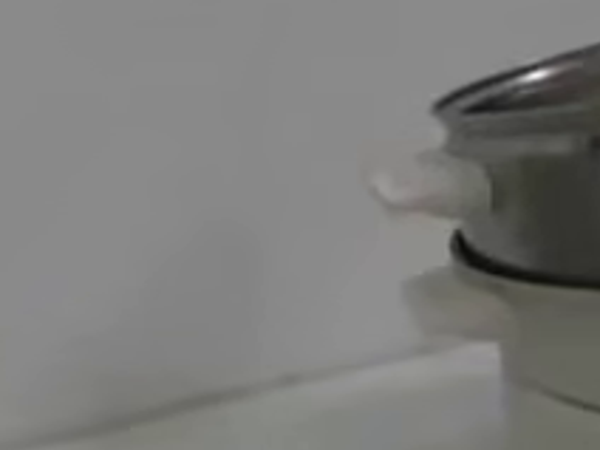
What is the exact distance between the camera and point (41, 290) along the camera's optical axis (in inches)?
28.96

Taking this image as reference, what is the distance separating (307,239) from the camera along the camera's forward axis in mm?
762

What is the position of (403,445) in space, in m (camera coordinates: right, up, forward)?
(0.064, -0.144, 0.623)

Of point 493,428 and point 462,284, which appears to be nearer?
point 462,284

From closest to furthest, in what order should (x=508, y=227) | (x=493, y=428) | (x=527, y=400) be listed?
1. (x=508, y=227)
2. (x=527, y=400)
3. (x=493, y=428)

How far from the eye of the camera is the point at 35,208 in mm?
725

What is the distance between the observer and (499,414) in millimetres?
646

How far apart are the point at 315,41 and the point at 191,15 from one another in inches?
3.87

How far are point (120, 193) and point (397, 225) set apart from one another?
224mm

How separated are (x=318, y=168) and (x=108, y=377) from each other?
0.242 meters

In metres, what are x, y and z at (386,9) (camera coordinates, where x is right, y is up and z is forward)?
(0.062, 0.164, 0.741)

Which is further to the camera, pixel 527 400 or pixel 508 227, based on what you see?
pixel 527 400

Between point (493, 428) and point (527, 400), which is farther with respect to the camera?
point (493, 428)

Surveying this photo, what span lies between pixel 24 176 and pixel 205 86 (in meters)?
0.160

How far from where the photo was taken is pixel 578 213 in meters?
0.385

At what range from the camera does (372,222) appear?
0.767 meters

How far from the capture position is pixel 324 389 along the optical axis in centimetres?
74.9

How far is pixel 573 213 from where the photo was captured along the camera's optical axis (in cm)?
38.8

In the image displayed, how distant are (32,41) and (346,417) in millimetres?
371

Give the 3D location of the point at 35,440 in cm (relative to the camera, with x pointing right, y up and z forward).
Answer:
(-22.3, -18.1, 75.3)

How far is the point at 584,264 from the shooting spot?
0.392m

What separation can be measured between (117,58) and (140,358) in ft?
0.798

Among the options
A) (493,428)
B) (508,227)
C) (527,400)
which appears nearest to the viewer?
(508,227)
